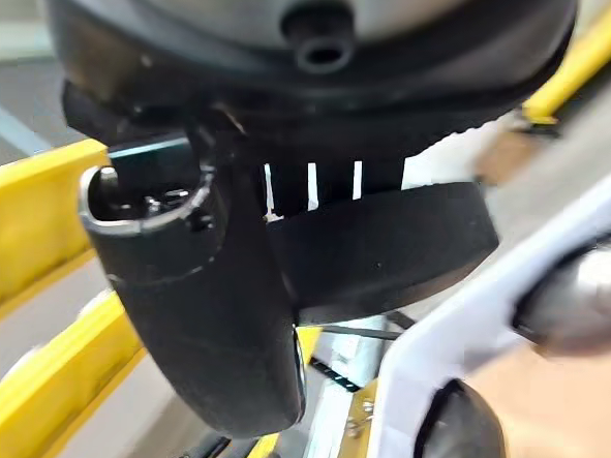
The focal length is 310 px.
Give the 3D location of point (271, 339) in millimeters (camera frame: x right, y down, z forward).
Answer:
(-8, 25, 68)

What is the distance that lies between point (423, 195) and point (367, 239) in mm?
30

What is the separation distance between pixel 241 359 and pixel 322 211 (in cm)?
4.6

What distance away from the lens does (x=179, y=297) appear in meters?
0.060

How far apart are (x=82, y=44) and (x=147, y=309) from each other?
0.149ft

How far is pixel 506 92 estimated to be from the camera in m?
0.058

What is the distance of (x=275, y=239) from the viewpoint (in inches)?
3.37

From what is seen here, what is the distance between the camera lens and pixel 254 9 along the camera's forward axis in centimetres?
4.2

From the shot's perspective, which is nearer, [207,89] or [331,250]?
[207,89]

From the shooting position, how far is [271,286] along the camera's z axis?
0.228ft

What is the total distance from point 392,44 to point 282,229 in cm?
5.1

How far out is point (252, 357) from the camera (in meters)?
0.066

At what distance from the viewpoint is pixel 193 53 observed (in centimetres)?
4.5

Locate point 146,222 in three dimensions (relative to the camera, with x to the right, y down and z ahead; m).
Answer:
(-0.027, -0.001, 0.053)

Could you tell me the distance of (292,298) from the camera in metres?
0.081

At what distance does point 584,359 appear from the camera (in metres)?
0.289

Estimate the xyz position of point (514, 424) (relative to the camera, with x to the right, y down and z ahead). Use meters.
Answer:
(0.210, 0.197, 0.309)

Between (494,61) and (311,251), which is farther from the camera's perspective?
(311,251)

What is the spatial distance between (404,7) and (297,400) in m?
0.084

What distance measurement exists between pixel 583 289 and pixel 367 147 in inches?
13.67
